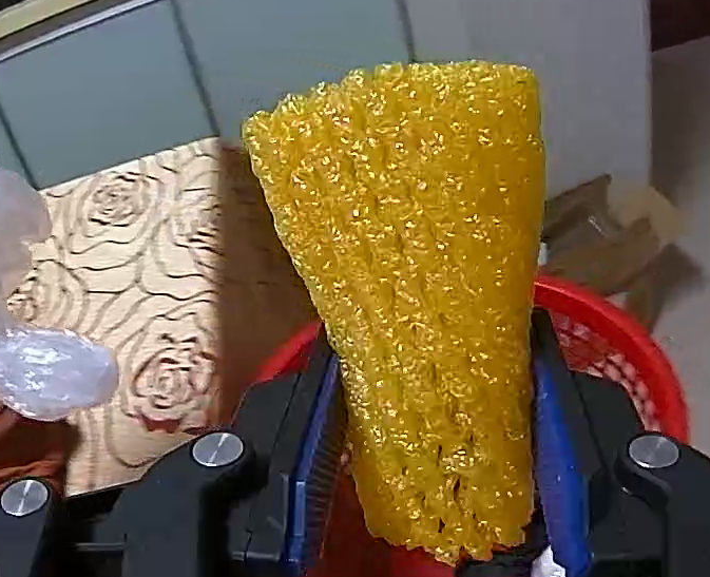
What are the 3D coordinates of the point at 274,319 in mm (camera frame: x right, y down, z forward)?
(-62, 24, 500)

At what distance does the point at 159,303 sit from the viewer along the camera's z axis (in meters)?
0.391

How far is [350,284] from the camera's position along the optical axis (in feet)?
0.356

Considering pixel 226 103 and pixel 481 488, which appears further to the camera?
pixel 226 103

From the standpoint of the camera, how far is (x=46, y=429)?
29.9cm

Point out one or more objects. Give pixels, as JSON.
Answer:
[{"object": "yellow foam net", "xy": [418, 281]}, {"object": "red basket", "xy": [636, 377]}]

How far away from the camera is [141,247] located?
0.444 m

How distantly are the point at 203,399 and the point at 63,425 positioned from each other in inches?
3.21

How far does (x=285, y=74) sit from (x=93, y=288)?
770 mm

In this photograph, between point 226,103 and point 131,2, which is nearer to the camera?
point 131,2

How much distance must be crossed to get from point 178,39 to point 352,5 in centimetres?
30.7

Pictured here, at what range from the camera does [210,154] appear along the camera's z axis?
1.737 feet

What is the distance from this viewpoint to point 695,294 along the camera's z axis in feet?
3.742

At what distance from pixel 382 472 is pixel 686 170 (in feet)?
5.129

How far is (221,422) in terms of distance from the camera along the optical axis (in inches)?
12.42

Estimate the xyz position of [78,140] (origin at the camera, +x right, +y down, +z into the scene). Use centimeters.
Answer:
(-49.8, -24.2, 106.4)

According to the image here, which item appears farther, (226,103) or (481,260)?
(226,103)

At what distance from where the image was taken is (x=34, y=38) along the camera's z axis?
3.085 feet
